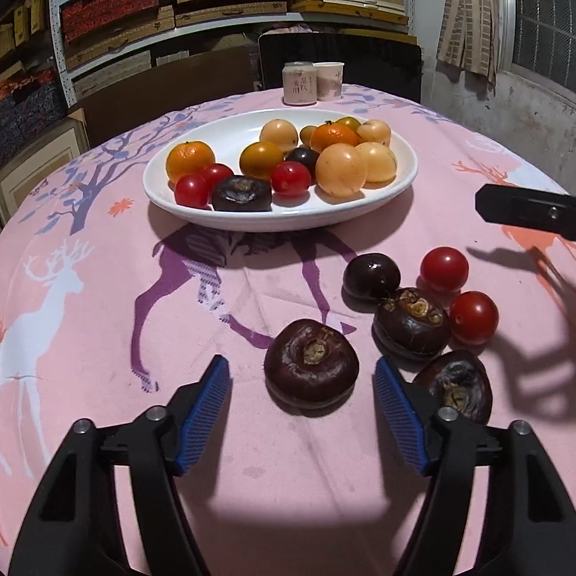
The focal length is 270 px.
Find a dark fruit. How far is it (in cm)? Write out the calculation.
Pixel: (311, 364)
Opposite edges: (269, 347), (352, 386)
Size in the image = √((352 - 269)² + (386 - 347)²) = 92 px
Real size ≈ 4.1 cm
Distance = focal length · real size / size in the image = 270 · 4.1 / 92 = 12.0 cm
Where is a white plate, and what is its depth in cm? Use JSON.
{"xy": [230, 134], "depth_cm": 29.2}
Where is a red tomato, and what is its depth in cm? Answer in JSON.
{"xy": [473, 313], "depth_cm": 12.0}
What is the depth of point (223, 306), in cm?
15.6
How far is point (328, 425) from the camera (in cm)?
11.3
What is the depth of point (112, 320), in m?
0.150
